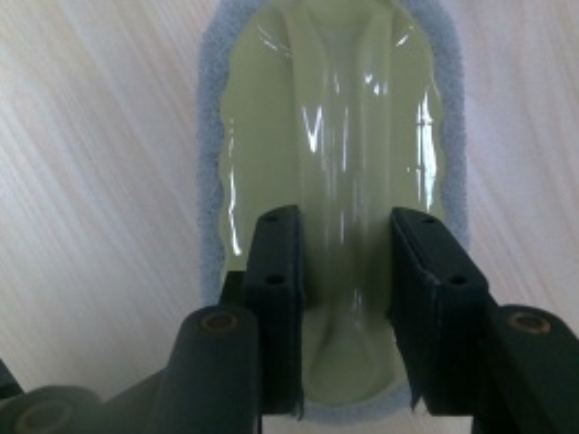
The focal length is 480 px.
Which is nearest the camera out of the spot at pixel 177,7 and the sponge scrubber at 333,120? the sponge scrubber at 333,120
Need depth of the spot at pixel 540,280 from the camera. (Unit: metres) roughly 0.208 meters
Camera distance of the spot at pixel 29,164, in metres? roughly 0.203 meters
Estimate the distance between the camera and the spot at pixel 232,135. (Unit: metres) roughly 0.121 meters
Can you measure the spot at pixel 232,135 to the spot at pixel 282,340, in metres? roughly 0.061 meters
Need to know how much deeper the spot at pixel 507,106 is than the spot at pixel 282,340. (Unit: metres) roughly 0.115 meters
